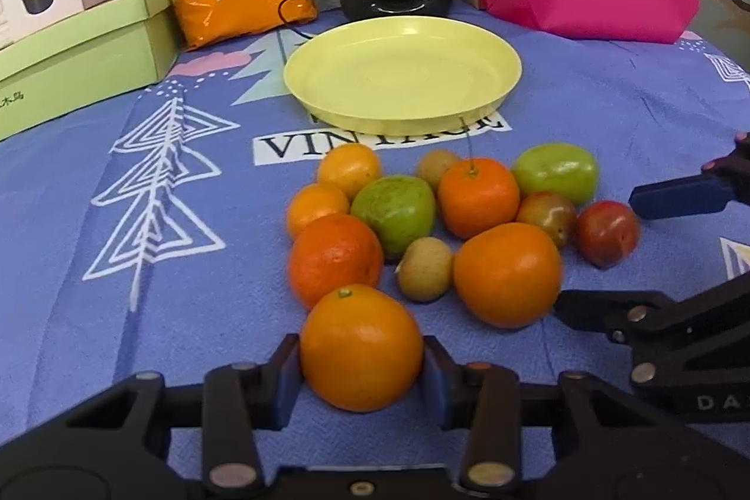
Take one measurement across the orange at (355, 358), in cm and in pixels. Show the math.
Real span ≈ 3.9 cm
Opposite edges: (331, 404), (389, 296)
Span in pixels = √((389 - 331)² + (404 - 296)²) = 123 px
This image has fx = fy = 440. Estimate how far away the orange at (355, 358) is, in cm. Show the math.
Distance = focal length × real span / span in pixels = 440 × 3.9 / 123 = 14.0 cm
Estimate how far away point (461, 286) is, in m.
0.176
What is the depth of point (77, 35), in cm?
33.0
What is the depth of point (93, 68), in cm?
36.1
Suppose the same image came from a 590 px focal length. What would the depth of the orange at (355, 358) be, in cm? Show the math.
Distance = focal length × real span / span in pixels = 590 × 3.9 / 123 = 18.7 cm
